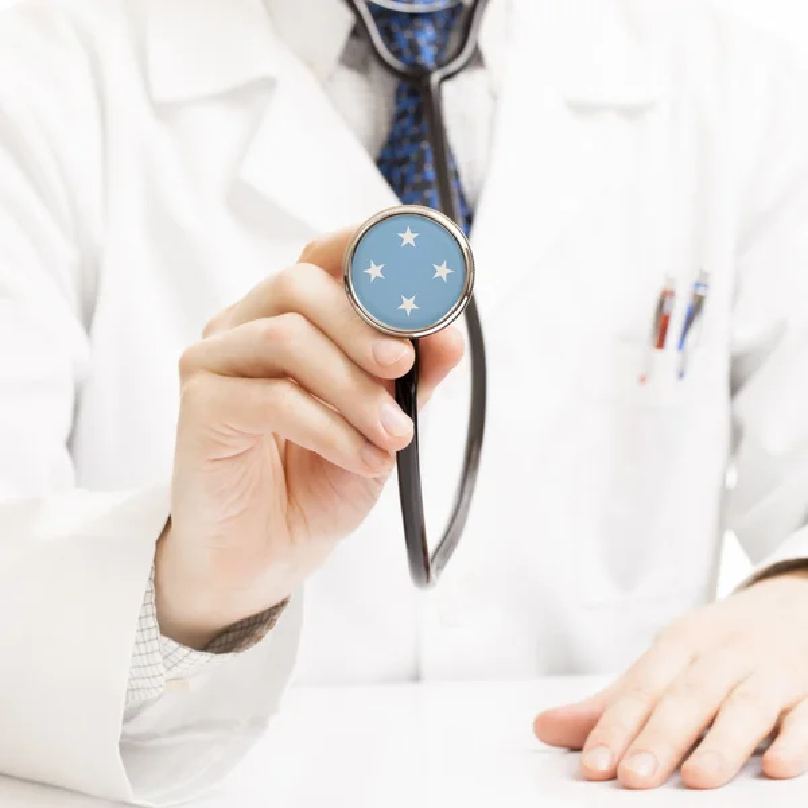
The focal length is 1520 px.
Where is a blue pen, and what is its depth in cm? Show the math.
Pixel: (692, 321)
Edge pixels: (679, 377), (703, 271)
Size in pixels = √((703 − 679)² + (377 − 271)²) = 109 px
True size ≈ 6.3 cm
Depth = focal length × true size ÷ size in pixels = 1520 × 6.3 ÷ 109 = 87.9 cm
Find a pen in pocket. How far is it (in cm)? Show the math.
Pixel: (660, 323)
Edge pixels: (644, 383), (672, 279)
Size in pixels = √((672 − 644)² + (383 − 279)²) = 108 px
True size ≈ 6.2 cm
Depth = focal length × true size ÷ size in pixels = 1520 × 6.2 ÷ 108 = 87.3 cm
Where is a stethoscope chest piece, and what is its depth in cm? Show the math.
Pixel: (408, 271)
Edge pixels: (410, 205), (410, 337)
Size in pixels = 337 − 205 = 132 px
True size ≈ 5.0 cm
Depth = focal length × true size ÷ size in pixels = 1520 × 5.0 ÷ 132 = 57.6 cm
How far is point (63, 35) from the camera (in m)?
0.850
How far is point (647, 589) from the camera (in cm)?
88.9
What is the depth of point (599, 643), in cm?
88.1
